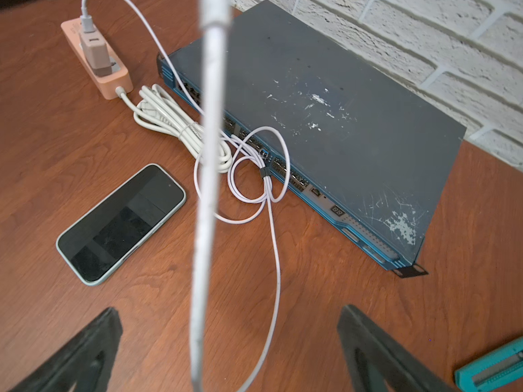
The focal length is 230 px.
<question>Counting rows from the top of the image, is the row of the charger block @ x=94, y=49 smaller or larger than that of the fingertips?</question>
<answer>Smaller.</answer>
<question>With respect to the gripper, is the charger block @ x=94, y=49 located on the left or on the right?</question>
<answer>Left.</answer>
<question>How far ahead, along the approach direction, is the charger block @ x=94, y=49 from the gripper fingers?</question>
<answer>30 cm.</answer>
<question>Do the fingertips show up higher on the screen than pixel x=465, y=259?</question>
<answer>No.</answer>
